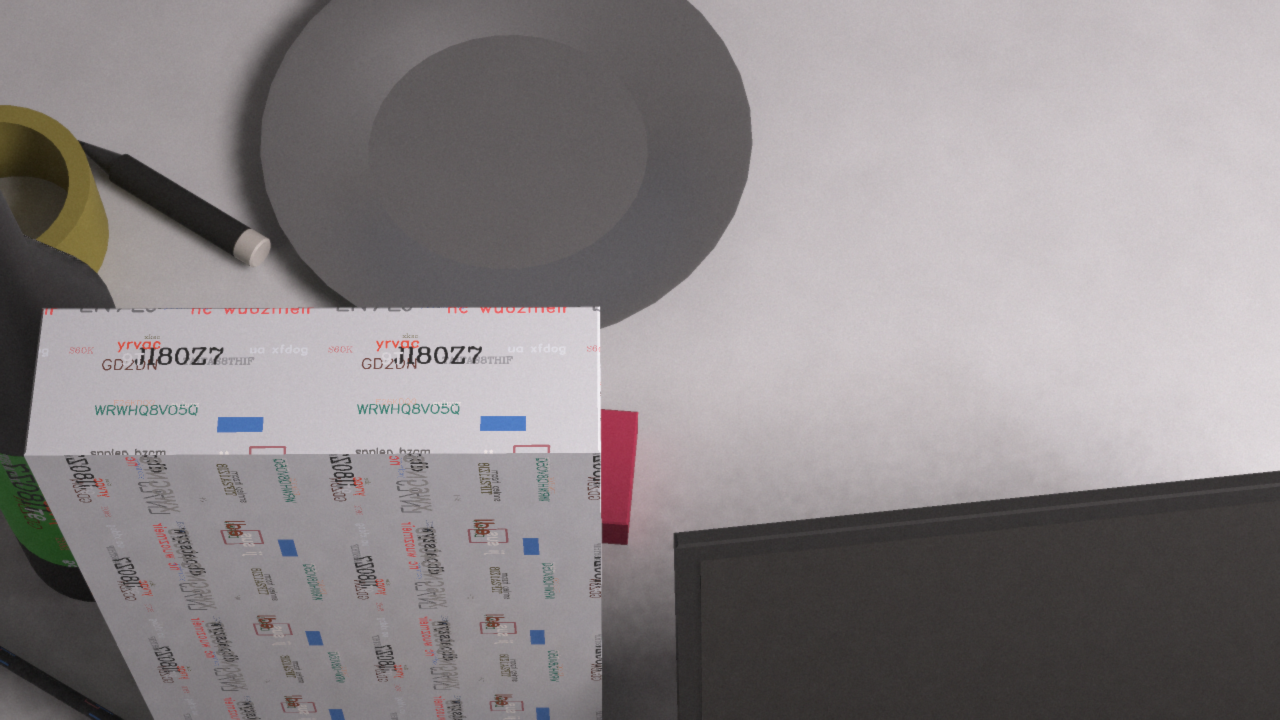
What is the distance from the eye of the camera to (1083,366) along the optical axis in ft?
3.73

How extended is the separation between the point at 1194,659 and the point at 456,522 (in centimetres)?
32.6

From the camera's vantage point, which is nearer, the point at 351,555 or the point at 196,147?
the point at 351,555

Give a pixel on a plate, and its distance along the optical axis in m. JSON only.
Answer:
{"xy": [506, 151], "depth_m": 1.185}

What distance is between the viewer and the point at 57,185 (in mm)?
1178

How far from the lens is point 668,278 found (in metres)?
1.14

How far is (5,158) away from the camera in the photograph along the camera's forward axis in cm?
116.5

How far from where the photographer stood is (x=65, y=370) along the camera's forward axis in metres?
0.78

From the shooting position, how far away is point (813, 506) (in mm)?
1099

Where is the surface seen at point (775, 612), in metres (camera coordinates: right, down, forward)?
(0.052, 0.097, 0.905)

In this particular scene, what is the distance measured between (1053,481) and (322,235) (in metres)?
0.37

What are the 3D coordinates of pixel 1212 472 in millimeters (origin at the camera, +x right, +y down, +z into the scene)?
(268, 53, 1110)

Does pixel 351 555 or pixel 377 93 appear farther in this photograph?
pixel 377 93

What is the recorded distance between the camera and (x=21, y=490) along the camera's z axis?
97.0cm

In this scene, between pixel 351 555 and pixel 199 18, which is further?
pixel 199 18

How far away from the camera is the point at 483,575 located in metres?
0.86

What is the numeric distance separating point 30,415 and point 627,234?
1.444 feet

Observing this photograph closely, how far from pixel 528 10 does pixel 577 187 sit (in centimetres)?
10.9
